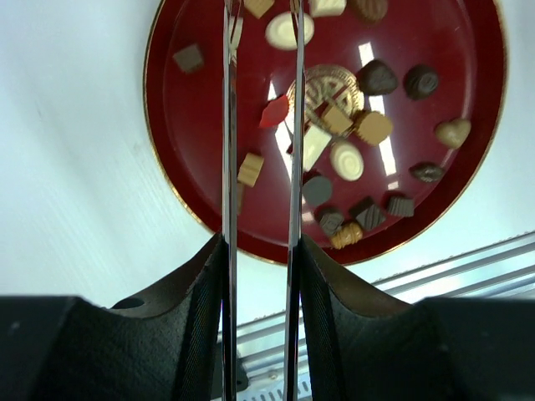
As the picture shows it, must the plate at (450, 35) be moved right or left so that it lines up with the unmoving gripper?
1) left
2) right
1) left
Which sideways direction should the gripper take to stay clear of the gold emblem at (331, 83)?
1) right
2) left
2) left
